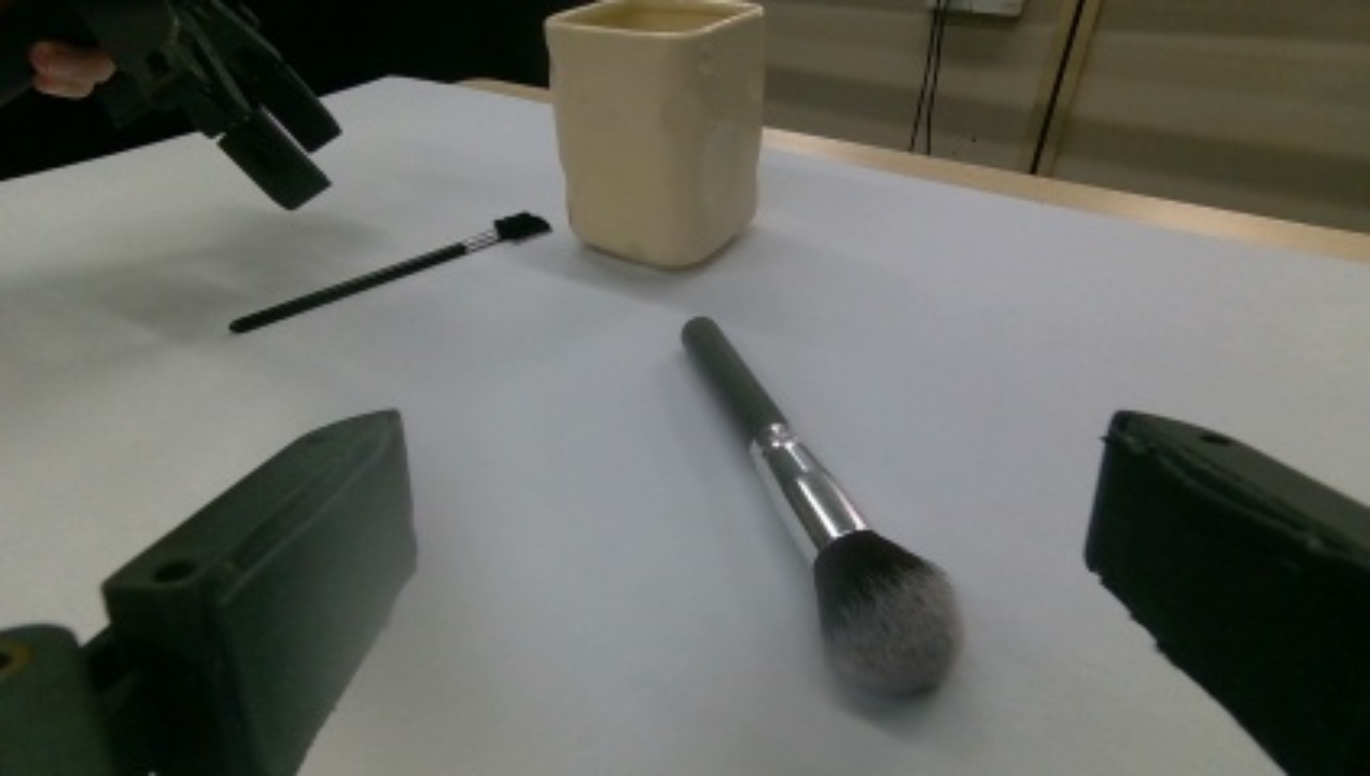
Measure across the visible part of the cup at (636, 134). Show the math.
Physical size ≈ 9.6 cm
Endpoints: (557, 134), (760, 134)
Apparent size = 760 - 557 = 203 px
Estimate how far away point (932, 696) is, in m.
0.17
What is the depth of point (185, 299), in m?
0.34
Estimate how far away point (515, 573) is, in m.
0.20
